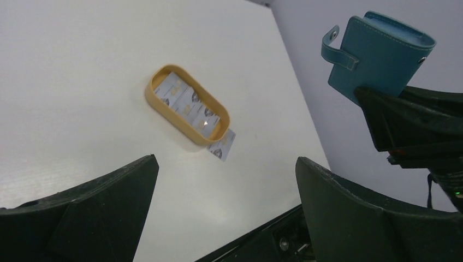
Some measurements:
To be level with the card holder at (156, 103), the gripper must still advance 26 centimetres.
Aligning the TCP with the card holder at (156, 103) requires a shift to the left.
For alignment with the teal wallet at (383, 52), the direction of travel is right.
